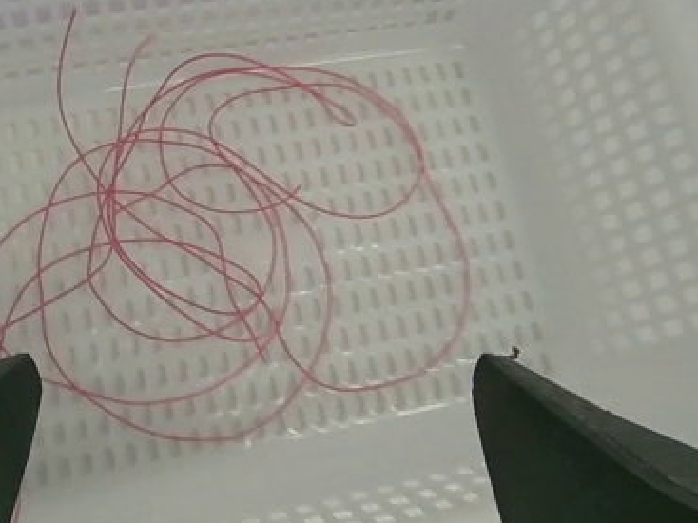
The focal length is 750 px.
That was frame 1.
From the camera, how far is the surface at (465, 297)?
Around 369 mm.
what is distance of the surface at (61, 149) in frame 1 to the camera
About 340 mm.
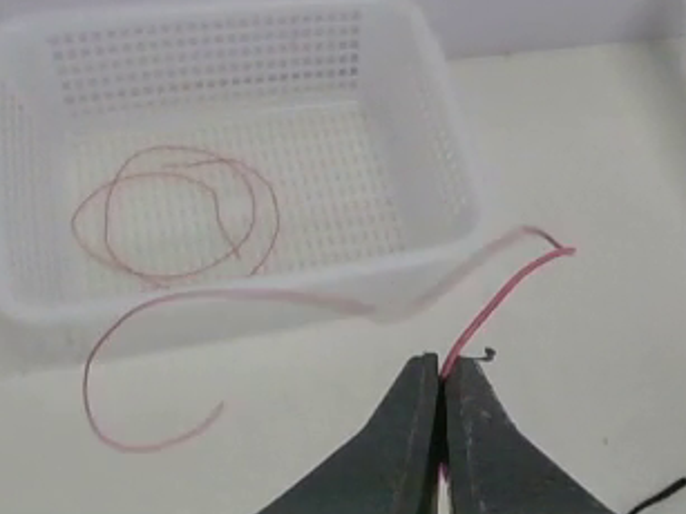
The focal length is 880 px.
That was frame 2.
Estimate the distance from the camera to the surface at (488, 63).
I'd estimate 857 mm.
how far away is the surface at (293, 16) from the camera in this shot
The depth is 745 mm.
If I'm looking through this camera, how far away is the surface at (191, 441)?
The surface at (191, 441) sits about 648 mm away.
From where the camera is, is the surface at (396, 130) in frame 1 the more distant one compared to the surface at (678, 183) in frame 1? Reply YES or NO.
YES
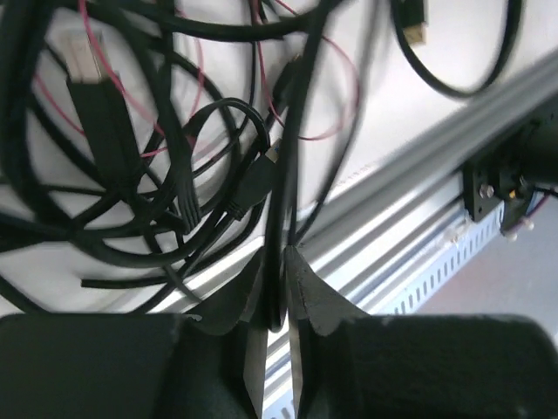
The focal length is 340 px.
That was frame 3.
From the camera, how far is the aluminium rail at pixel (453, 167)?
It's 303 mm away.
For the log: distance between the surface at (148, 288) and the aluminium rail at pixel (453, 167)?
About 275 mm.
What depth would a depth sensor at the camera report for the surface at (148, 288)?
About 185 mm.
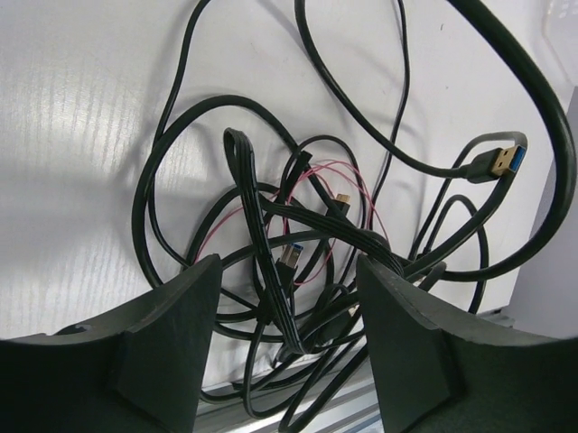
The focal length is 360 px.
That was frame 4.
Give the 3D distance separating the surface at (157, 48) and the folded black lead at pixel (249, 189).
The distance is about 83 mm.
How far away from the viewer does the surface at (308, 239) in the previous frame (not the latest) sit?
Depth: 236 mm.
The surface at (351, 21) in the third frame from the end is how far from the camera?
Maybe 758 mm.
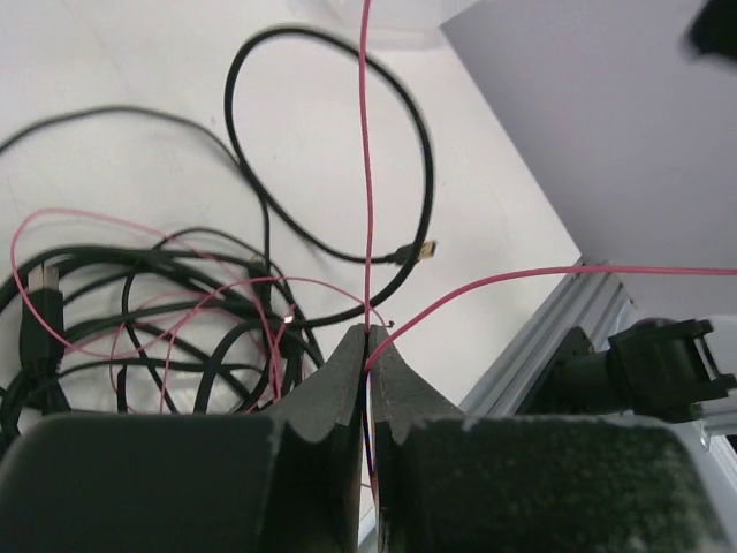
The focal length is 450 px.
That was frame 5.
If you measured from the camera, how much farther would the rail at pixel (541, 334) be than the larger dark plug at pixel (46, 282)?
Roughly 300 mm.
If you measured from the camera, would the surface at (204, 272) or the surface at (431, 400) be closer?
The surface at (431, 400) is nearer.
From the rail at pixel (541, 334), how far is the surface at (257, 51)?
Close to 421 mm.
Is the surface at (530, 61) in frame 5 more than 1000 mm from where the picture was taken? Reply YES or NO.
NO
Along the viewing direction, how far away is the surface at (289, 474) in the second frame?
639 mm.
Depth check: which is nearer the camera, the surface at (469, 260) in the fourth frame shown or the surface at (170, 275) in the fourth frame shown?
The surface at (170, 275) in the fourth frame shown is nearer.
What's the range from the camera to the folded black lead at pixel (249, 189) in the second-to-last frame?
Estimated at 149 mm.
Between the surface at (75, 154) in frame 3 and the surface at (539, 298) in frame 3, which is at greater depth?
The farther one is the surface at (539, 298) in frame 3.
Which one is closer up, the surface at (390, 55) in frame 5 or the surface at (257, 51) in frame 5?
the surface at (257, 51) in frame 5
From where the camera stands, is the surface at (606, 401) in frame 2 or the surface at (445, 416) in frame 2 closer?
Going with the surface at (445, 416) in frame 2.
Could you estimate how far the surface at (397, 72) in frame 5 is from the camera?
Somewhere near 541 mm.
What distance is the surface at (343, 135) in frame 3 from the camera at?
It's roughly 224 mm from the lens.
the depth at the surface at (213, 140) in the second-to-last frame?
It's roughly 193 mm from the lens.
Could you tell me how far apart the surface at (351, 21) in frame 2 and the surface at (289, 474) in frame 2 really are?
Roughly 380 mm in a straight line.
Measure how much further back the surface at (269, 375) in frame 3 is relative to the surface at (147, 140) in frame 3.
Around 89 mm, I think.
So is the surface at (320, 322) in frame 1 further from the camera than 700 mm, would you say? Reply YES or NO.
NO
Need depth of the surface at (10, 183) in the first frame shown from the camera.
Approximately 330 mm.
